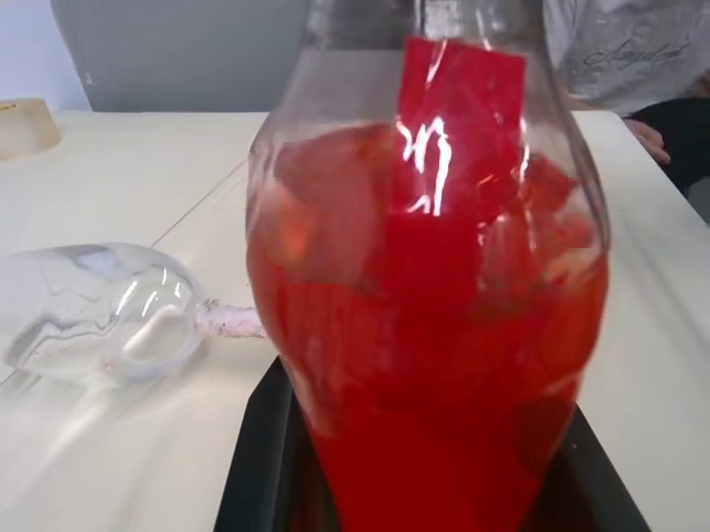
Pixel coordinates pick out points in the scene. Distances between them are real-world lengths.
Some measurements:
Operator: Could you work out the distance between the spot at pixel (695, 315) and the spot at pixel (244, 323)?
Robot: 24.1 centimeters
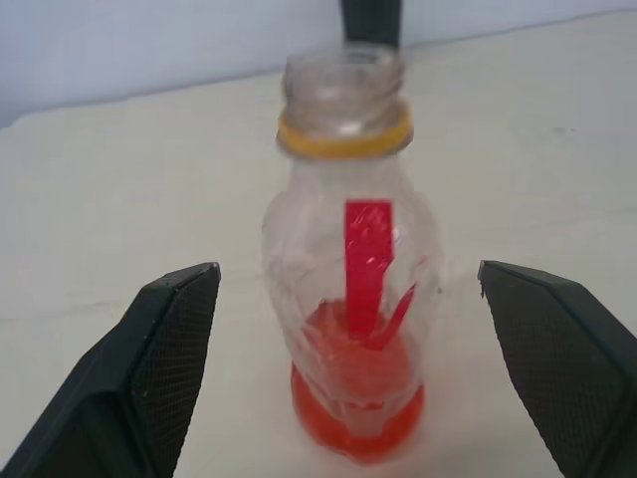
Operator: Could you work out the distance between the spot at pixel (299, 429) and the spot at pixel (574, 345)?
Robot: 14.3 centimeters
